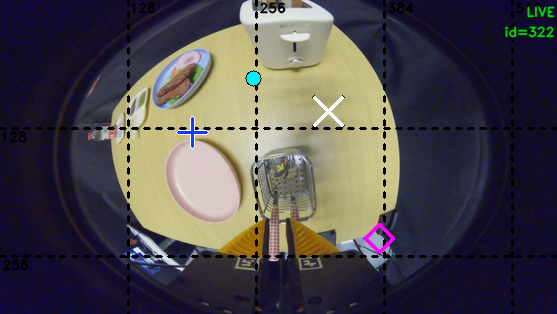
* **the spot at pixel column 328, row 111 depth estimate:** 24cm
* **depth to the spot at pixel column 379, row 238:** 102cm
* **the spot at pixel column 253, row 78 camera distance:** 23cm
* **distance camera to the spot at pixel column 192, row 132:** 26cm
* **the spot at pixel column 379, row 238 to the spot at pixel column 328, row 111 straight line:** 169cm
